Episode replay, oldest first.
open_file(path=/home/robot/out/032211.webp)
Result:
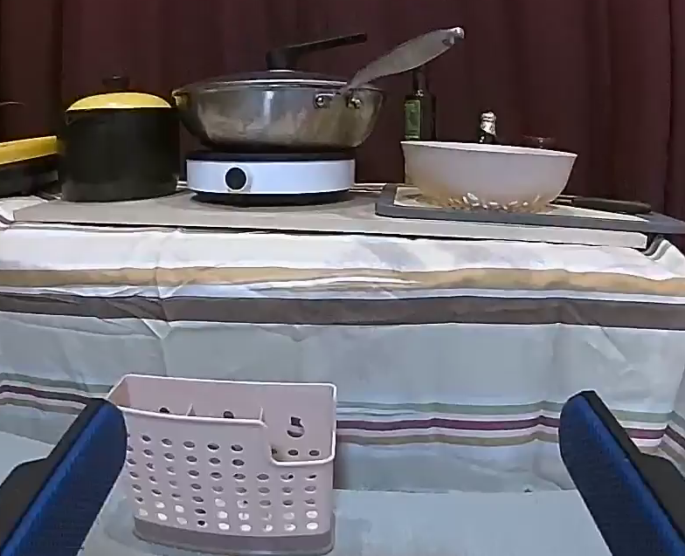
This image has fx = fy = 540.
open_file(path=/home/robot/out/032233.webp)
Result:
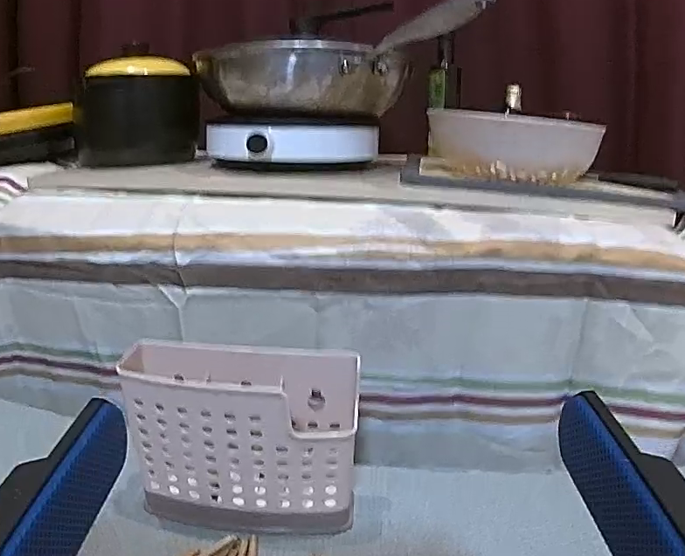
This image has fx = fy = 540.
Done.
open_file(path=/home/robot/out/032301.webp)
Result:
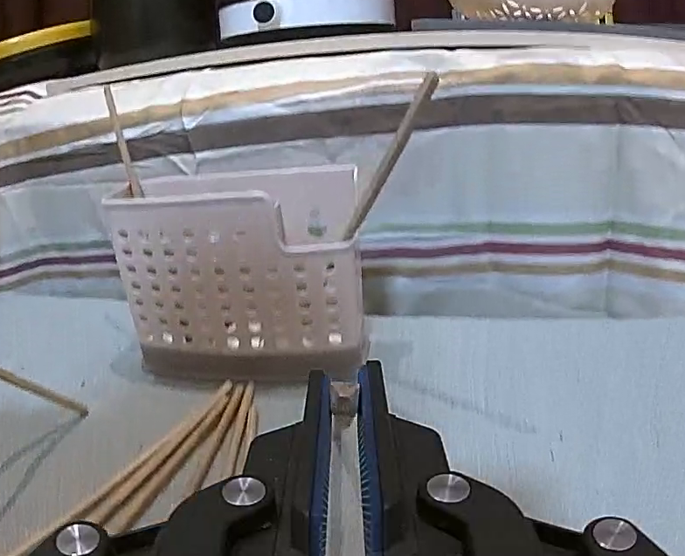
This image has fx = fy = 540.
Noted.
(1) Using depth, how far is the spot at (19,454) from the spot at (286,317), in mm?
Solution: 223 mm
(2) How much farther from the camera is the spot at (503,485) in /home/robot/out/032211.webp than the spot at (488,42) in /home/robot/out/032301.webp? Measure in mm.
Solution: 79 mm
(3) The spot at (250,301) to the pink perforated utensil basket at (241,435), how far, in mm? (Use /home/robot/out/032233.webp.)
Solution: 219 mm
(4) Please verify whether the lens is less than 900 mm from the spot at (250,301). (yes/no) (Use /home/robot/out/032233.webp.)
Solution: yes
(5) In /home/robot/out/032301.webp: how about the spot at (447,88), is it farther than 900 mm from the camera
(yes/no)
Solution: no
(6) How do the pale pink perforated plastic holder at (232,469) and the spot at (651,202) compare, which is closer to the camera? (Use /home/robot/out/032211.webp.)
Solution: the pale pink perforated plastic holder at (232,469)
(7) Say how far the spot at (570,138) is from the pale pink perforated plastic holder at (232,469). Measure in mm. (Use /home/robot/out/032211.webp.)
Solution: 920 mm
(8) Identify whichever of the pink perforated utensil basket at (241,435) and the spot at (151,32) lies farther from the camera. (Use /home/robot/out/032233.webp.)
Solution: the spot at (151,32)
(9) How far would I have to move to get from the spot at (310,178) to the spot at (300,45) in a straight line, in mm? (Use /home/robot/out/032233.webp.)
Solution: 169 mm
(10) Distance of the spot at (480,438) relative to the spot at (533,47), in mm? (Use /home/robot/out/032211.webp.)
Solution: 780 mm
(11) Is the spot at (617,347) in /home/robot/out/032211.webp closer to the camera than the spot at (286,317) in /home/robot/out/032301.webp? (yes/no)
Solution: no
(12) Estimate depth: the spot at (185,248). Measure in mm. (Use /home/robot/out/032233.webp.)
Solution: 581 mm
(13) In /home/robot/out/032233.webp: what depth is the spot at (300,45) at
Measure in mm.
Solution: 597 mm
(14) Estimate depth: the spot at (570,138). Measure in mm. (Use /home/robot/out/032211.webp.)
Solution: 996 mm
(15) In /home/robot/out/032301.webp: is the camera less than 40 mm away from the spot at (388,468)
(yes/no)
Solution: no
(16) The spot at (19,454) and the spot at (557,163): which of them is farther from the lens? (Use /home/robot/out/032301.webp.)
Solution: the spot at (557,163)
